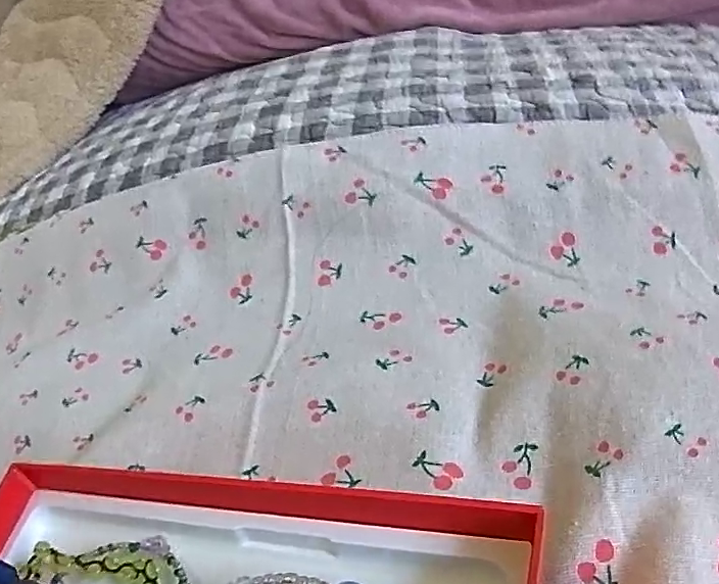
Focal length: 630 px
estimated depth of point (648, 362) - 8.2 inches
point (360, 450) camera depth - 8.8 inches
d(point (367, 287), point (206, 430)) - 3.9 inches
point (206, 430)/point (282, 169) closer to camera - point (206, 430)
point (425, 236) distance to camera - 11.7 inches
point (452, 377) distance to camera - 9.5 inches
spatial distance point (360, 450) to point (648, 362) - 4.4 inches
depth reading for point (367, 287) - 11.6 inches
